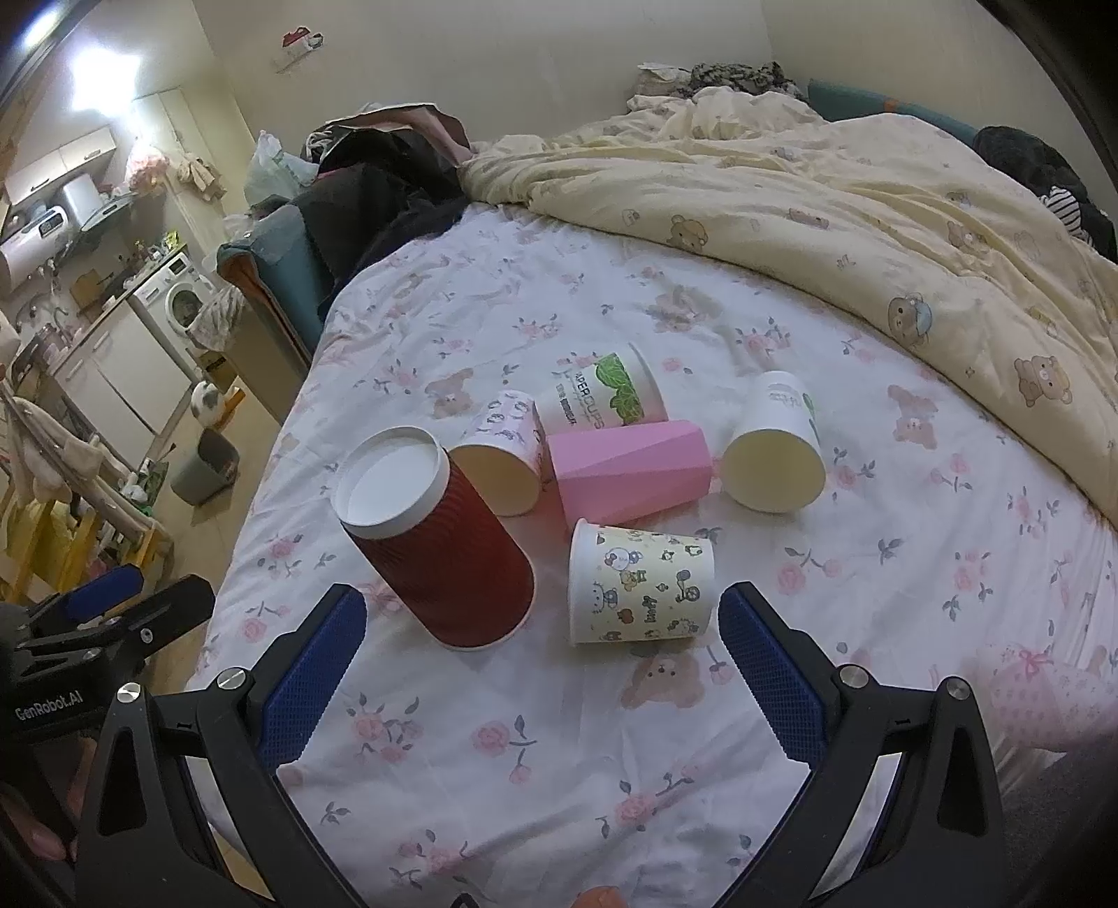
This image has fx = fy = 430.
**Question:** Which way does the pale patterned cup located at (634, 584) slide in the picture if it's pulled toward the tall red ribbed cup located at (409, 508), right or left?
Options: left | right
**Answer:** left

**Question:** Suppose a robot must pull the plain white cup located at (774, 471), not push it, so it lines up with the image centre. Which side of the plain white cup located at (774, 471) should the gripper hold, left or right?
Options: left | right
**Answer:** left

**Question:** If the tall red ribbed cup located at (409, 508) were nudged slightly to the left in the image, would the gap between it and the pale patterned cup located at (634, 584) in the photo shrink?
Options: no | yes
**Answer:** no

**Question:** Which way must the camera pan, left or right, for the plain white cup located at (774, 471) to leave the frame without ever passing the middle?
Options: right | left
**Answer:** left

